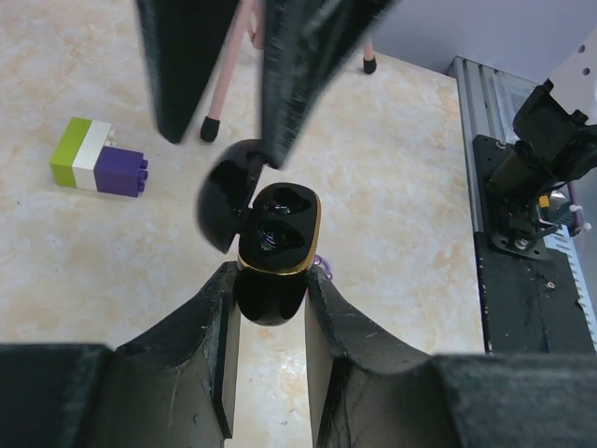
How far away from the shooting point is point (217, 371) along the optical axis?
0.084 metres

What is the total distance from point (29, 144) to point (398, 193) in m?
0.407

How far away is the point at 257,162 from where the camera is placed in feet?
0.412

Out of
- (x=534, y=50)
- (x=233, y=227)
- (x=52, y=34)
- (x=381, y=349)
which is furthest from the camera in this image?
(x=534, y=50)

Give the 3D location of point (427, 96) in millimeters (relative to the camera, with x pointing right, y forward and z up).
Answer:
(197, 631, 195)

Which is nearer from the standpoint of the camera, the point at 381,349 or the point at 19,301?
the point at 381,349

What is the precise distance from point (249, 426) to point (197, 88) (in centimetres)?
25.8

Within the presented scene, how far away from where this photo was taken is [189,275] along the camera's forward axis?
0.356m

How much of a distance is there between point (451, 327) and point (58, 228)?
381 mm

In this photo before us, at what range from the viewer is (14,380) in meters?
0.031

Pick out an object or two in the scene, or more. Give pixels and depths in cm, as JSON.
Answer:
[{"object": "black charging case", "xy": [275, 244], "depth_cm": 12.0}]

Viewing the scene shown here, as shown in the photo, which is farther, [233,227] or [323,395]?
[233,227]

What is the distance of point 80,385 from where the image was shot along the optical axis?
0.033 meters

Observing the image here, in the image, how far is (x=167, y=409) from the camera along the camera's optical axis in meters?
0.052

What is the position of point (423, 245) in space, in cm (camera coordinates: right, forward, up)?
(13.7, 45.2, -2.3)

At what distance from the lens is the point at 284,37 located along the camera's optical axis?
0.330 ft

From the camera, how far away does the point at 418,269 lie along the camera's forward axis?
1.412 feet

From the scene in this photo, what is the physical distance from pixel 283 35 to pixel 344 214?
353mm
